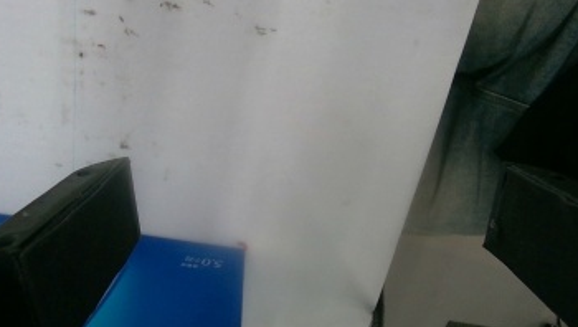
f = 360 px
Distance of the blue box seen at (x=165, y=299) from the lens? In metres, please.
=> 0.253 m
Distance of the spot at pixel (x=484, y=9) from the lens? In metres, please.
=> 0.376 m
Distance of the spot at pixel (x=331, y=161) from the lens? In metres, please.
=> 0.314 m
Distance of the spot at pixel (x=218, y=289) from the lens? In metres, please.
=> 0.274 m
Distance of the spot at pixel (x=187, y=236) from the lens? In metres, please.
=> 0.324 m
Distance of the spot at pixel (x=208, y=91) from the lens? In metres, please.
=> 0.283 m
